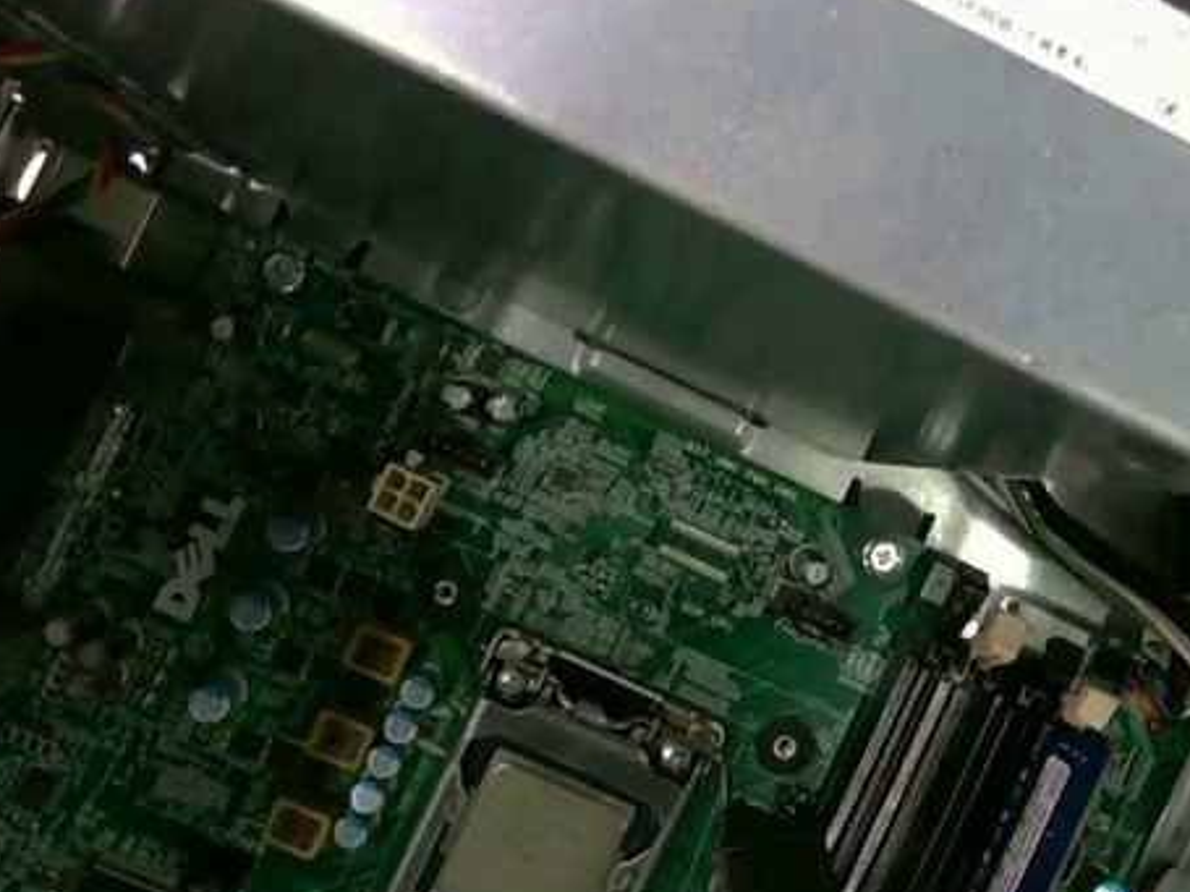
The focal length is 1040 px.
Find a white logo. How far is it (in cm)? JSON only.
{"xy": [197, 558], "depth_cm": 20.3}
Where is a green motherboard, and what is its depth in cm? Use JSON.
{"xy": [283, 558], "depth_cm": 20.4}
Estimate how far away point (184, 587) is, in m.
0.20
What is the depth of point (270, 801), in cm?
20.3
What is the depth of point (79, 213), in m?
0.17
